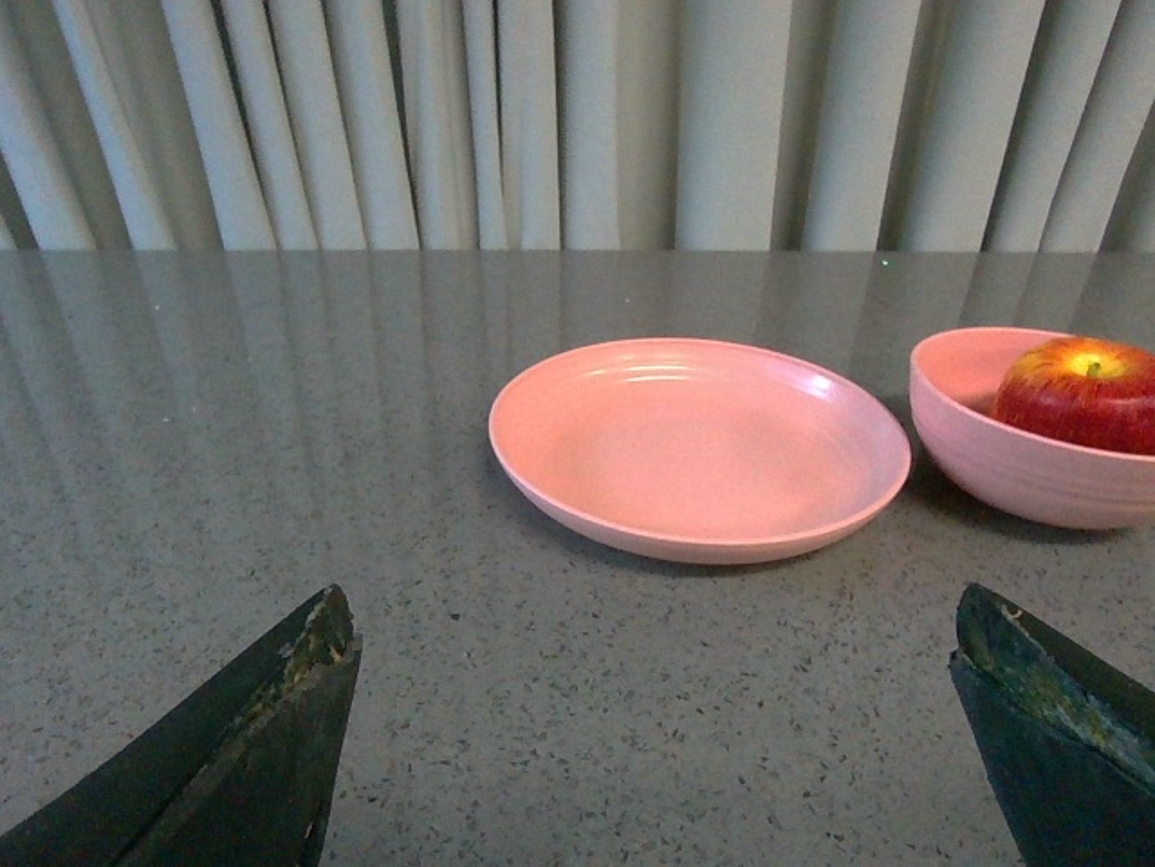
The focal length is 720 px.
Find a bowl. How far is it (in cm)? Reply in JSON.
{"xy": [1011, 472], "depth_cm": 28.0}
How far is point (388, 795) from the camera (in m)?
0.201
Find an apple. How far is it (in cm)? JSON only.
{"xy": [1081, 394], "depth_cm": 29.9}
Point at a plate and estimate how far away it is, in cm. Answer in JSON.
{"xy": [701, 450], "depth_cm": 36.2}
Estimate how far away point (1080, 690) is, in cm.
7.6
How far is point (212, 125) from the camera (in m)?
0.645
